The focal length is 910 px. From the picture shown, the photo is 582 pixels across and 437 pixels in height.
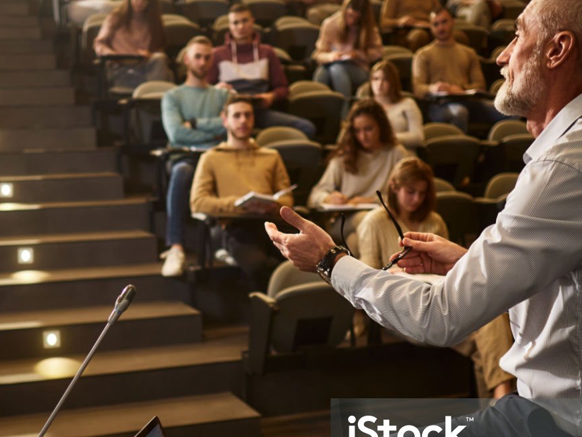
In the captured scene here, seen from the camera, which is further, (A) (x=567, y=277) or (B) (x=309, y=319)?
(B) (x=309, y=319)

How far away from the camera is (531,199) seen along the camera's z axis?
121 cm

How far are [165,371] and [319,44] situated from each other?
2891mm

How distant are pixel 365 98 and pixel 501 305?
3300 mm

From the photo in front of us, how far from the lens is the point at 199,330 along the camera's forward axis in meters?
3.67

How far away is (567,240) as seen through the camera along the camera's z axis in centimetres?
120

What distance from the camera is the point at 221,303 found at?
3.91 meters

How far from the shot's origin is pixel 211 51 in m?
4.71

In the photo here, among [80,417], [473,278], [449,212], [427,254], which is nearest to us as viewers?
[473,278]

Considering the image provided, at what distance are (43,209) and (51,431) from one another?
148 centimetres

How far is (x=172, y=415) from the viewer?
123 inches

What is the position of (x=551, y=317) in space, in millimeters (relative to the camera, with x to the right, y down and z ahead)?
(354, 138, 1285)

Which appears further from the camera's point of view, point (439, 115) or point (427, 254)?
point (439, 115)

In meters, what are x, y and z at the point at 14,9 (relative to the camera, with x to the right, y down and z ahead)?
(-2.17, -1.63, 7.09)

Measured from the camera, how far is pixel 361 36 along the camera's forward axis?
5531 mm

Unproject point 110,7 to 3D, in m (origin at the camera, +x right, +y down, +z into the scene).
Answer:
(-1.16, -1.35, 5.88)

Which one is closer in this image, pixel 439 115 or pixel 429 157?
pixel 429 157

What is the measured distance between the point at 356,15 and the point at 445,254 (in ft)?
14.0

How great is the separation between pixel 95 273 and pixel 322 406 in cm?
112

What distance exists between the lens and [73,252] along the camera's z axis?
4.00 meters

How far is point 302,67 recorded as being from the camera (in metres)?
5.80

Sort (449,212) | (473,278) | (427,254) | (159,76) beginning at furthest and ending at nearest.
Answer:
(159,76) → (449,212) → (427,254) → (473,278)

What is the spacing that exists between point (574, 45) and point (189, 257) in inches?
122
